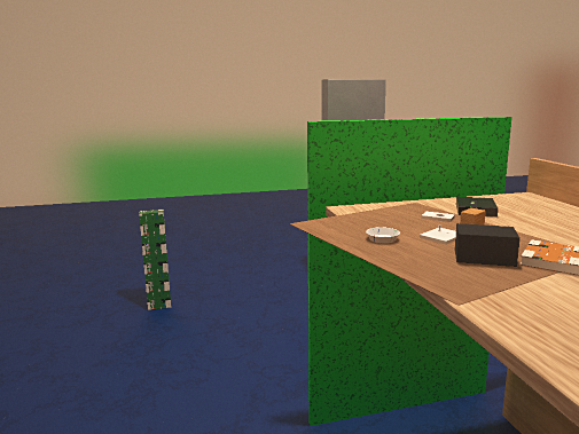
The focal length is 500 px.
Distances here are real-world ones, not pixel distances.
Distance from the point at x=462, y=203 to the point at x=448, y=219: 12 cm
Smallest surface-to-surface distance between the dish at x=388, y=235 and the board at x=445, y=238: 5 cm
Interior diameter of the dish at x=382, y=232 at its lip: 7 cm
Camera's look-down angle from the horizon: 15°
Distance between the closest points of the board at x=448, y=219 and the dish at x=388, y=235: 18 cm
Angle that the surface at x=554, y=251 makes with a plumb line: 90°
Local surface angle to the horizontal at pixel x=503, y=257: 90°
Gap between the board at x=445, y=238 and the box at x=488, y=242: 4 cm
